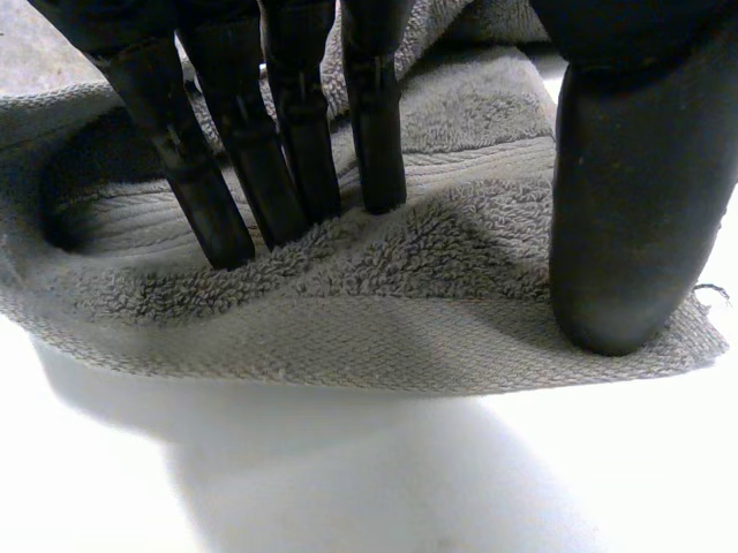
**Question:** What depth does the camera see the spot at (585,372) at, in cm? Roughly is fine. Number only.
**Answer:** 15

